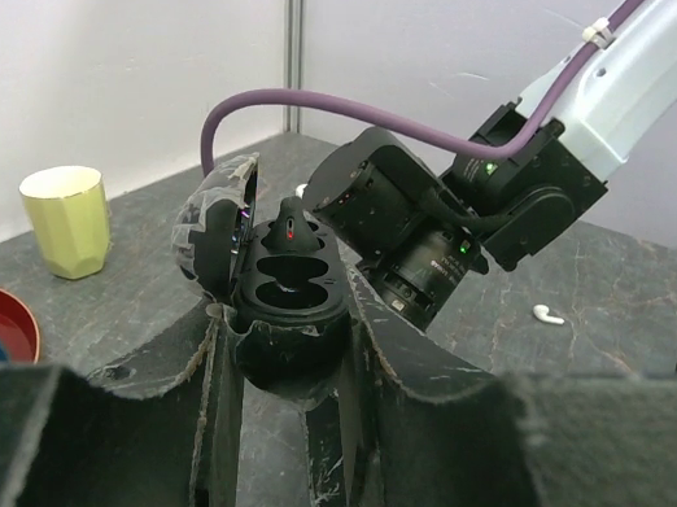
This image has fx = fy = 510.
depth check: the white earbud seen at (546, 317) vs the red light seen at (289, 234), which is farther The white earbud.
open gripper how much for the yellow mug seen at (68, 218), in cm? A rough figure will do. 8 cm.
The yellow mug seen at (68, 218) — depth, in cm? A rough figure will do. 53 cm.
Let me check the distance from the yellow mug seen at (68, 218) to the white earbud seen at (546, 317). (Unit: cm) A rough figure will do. 52 cm.
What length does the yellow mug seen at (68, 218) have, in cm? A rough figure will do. 13 cm.
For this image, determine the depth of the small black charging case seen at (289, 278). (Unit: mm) 125 mm.
